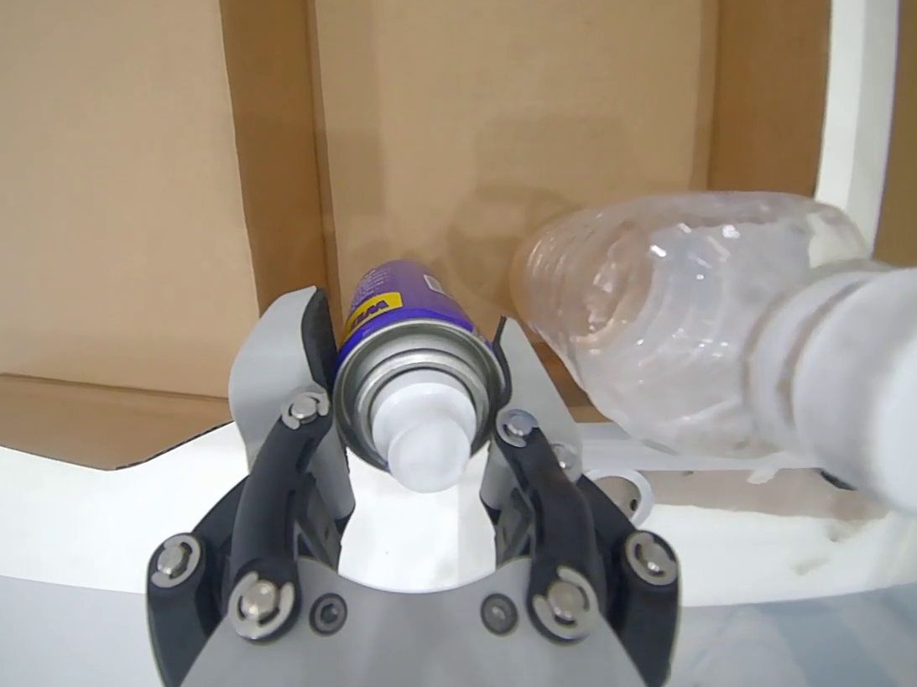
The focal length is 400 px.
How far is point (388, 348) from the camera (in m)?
0.10
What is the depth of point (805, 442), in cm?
5.2
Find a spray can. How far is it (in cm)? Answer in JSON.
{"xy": [417, 390], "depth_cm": 9.5}
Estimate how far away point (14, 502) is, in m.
0.29
